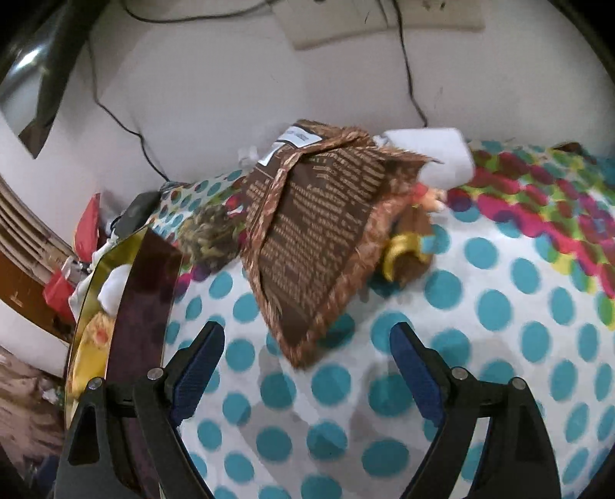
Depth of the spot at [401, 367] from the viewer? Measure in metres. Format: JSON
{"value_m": 0.093}
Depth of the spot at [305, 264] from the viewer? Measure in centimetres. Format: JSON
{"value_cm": 10.9}
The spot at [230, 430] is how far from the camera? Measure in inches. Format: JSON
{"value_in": 4.7}
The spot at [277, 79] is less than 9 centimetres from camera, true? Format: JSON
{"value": false}
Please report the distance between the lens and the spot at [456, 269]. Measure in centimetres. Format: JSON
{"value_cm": 12.2}
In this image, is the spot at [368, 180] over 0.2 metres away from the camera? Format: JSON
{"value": false}
